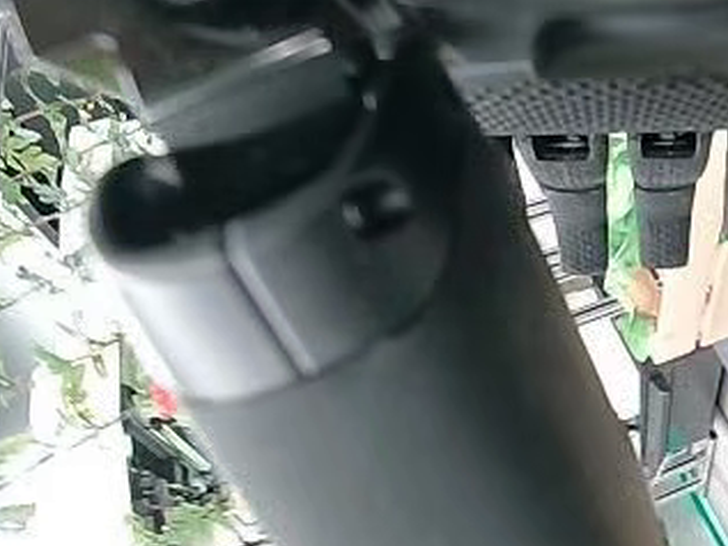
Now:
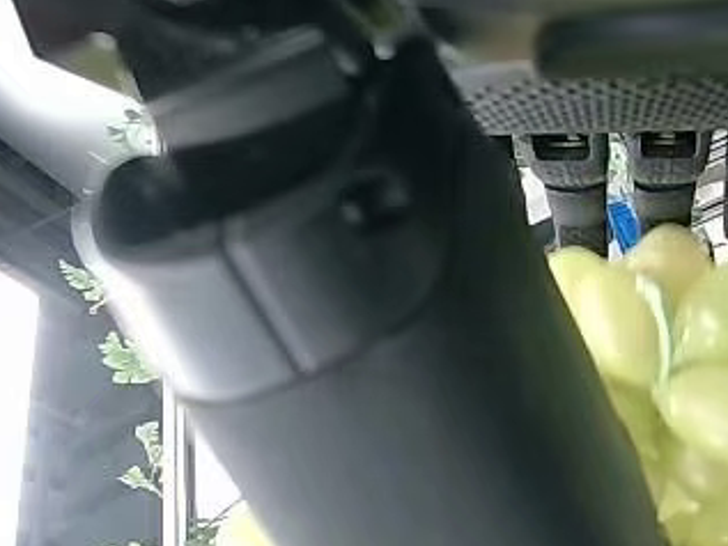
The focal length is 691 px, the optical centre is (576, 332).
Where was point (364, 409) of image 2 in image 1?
on the gripper
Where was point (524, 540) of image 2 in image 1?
on the gripper
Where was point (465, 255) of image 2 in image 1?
on the gripper
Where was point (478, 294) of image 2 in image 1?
on the gripper
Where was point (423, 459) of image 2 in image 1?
on the gripper
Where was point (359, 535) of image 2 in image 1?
on the gripper
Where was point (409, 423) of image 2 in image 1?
on the gripper
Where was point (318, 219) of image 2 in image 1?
on the gripper
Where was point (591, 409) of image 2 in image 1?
on the gripper
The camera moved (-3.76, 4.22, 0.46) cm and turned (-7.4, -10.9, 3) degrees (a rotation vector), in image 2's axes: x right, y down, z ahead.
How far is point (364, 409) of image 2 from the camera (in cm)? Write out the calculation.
Match in image 1: it moves with the camera, so can't triangulate
Depth: about 6.0 cm
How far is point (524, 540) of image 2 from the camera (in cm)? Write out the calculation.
Match in image 1: it moves with the camera, so can't triangulate
Depth: about 7.1 cm
